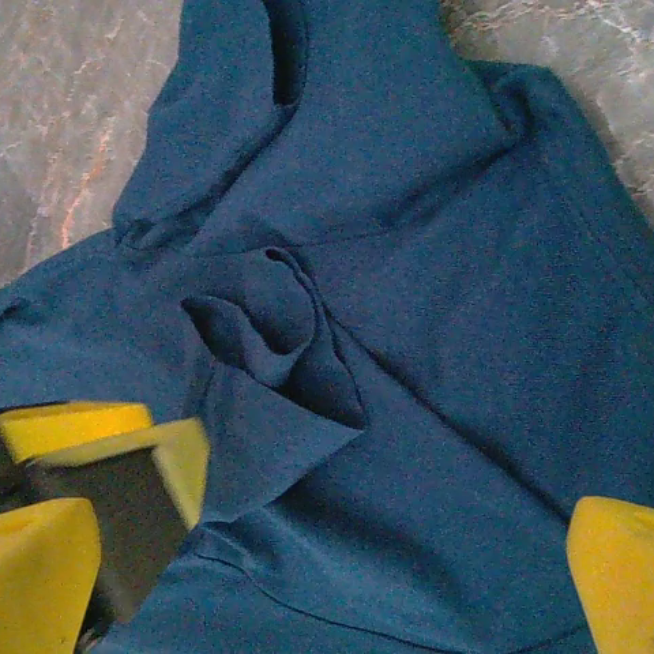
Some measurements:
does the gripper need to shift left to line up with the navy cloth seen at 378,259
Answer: No.
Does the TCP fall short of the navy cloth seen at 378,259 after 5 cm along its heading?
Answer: Yes.
